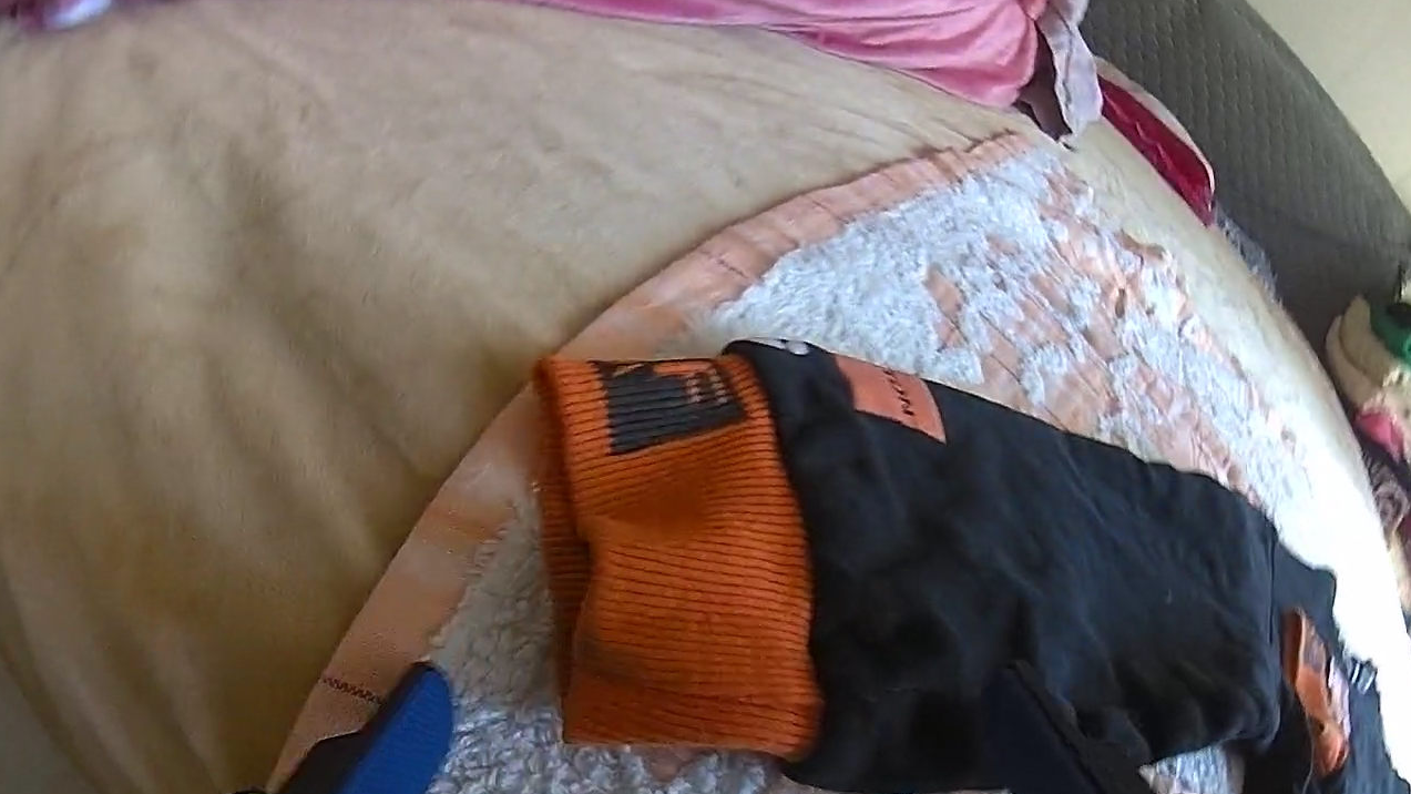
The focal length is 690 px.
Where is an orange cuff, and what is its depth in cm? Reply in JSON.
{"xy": [683, 559], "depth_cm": 11.9}
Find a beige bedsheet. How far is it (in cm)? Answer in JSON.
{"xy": [162, 282], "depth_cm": 11.5}
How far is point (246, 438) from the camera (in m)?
0.114
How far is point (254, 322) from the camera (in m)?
0.124
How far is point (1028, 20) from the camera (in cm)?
51.2
